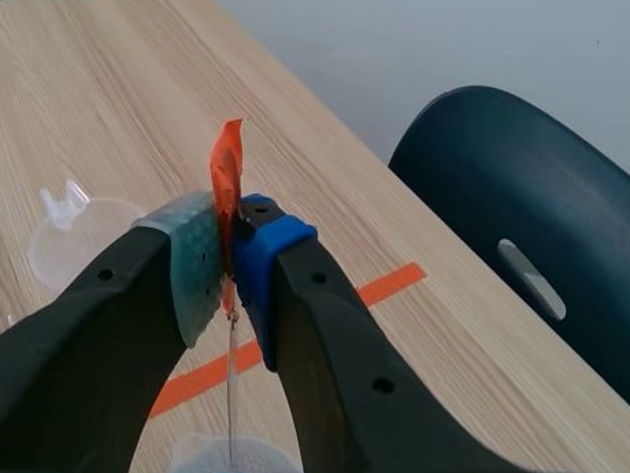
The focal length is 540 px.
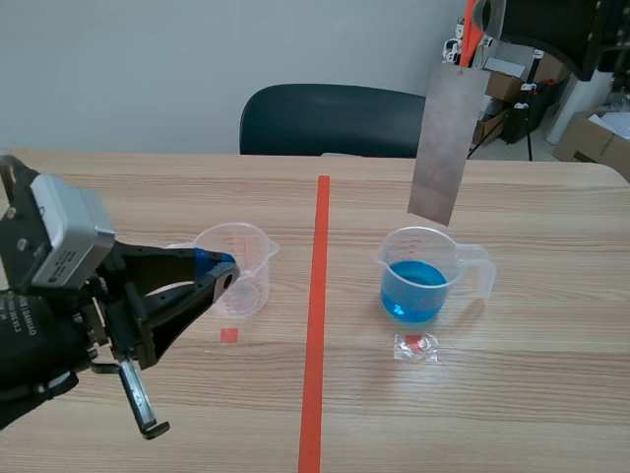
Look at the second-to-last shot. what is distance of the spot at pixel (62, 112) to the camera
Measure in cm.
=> around 60.6 cm
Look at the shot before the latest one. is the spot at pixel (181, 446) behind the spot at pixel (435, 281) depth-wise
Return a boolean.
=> false
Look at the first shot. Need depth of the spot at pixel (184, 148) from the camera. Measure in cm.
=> around 59.5 cm
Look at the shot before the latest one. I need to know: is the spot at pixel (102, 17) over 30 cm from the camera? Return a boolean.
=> true
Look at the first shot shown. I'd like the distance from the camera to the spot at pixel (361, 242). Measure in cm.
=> around 54.4 cm
